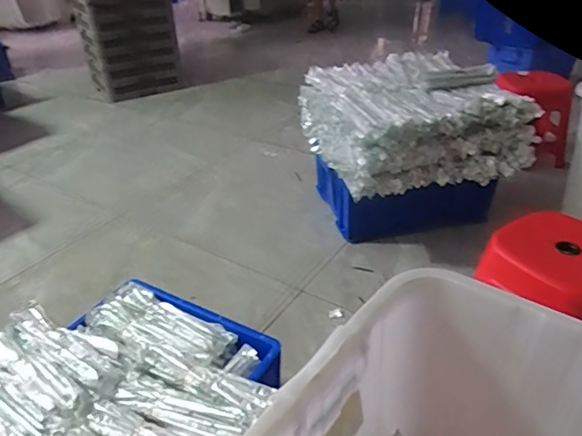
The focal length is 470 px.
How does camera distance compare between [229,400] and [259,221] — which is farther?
[259,221]

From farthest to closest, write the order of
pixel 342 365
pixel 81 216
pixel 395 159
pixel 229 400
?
pixel 81 216 > pixel 395 159 > pixel 229 400 > pixel 342 365

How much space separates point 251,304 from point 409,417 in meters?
0.56

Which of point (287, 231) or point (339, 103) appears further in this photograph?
point (287, 231)

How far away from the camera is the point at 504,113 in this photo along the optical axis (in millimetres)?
1286

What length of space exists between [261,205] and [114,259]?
52.4 centimetres

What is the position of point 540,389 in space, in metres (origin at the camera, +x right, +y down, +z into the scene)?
(0.378, 0.261, 0.708)

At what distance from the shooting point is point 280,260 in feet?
4.73

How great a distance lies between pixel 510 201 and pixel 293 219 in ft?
2.94

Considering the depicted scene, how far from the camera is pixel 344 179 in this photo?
52.53 inches

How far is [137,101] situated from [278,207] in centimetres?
148.9

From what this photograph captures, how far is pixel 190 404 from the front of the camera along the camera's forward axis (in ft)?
2.38

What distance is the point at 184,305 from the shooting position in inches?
39.45

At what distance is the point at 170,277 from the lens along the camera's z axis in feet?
4.63

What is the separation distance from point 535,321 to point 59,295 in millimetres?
1354

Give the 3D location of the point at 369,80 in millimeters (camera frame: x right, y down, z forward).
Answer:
(258, -453, 1536)

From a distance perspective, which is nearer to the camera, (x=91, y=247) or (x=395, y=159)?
(x=395, y=159)

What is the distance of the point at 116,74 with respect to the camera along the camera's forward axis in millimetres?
2469

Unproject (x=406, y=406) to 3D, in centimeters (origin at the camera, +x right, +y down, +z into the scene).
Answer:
(20.8, 34.0, 84.2)

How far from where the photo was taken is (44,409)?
74.8cm

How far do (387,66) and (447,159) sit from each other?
503 mm

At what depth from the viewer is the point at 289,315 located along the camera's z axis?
1.27 metres

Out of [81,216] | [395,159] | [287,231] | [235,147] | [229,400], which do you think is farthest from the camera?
[235,147]
